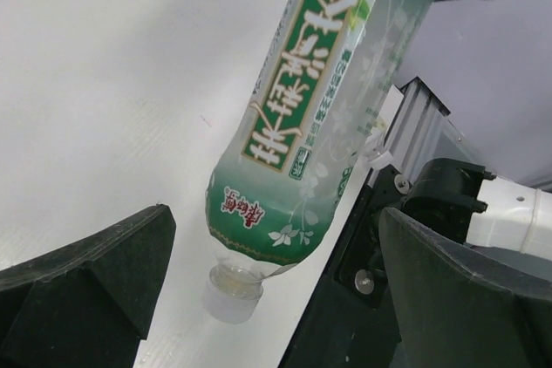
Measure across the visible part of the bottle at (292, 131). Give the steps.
Actual span ≈ 5.5 cm
Opposite edges: (247, 110), (356, 160)
Apparent span = √((356 - 247)² + (160 - 110)²) = 120 px
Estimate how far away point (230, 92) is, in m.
0.45
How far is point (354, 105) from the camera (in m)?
0.16
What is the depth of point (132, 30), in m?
0.41
